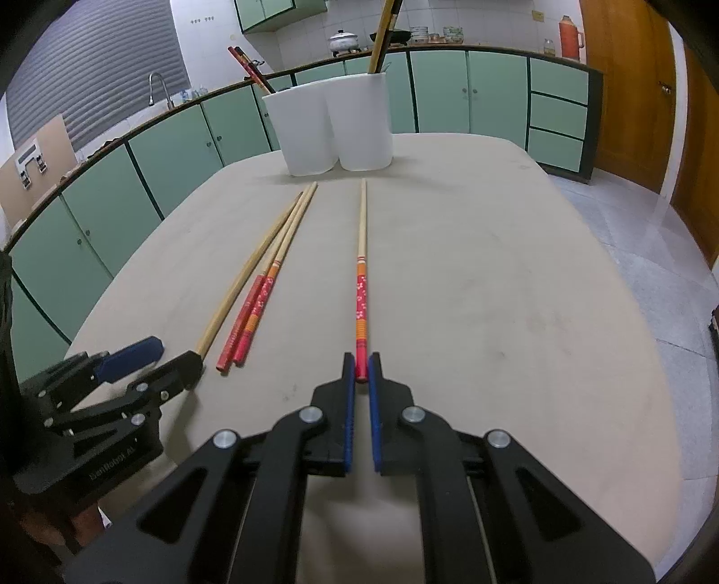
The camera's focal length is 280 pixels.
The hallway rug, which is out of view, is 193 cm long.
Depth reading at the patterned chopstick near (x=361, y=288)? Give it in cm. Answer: 17 centimetres
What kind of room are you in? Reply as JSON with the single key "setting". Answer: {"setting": "kitchen"}
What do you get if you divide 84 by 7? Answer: Dividing 84 by 7 gives 12.
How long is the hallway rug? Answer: The hallway rug is 193 cm long.
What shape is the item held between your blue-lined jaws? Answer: Long, thin and straight.
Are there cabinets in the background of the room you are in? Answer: Yes, there are cabinets along the back of the room.
